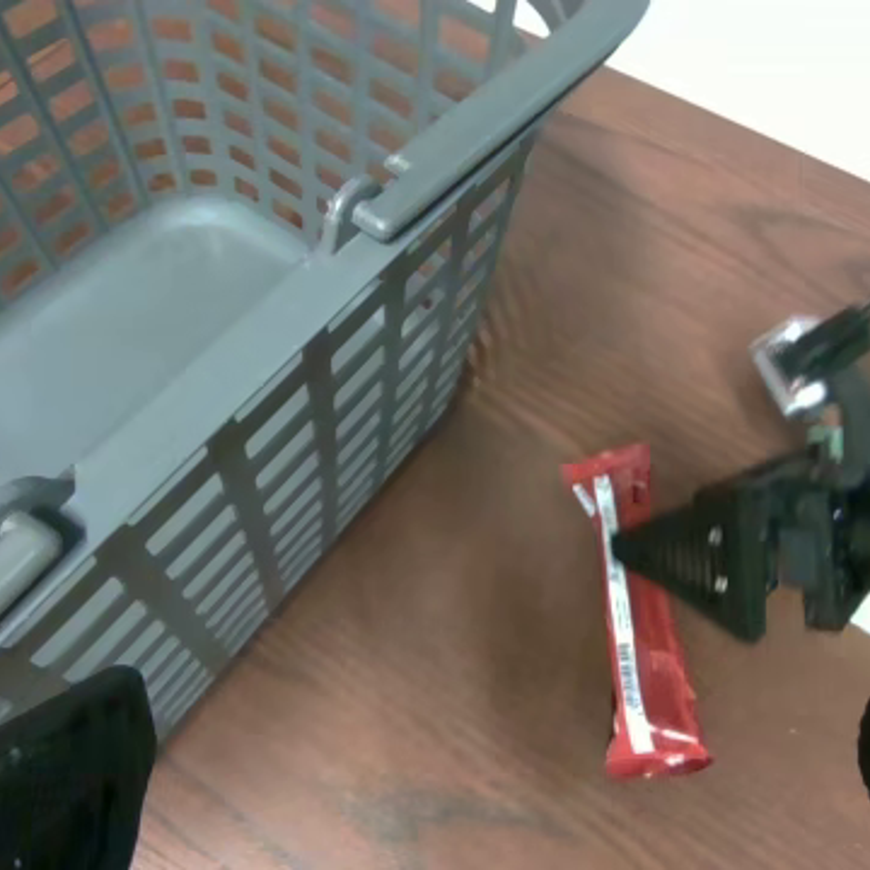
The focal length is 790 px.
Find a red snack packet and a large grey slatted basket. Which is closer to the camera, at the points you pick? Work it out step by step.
Red snack packet: pixel (653, 747), depth ≈ 37.6 cm
Large grey slatted basket: pixel (117, 218), depth ≈ 47.9 cm
Depths: 37.6 < 47.9
Closer: red snack packet
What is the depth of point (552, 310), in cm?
52.6
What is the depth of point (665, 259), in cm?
55.8
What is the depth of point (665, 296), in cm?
54.3
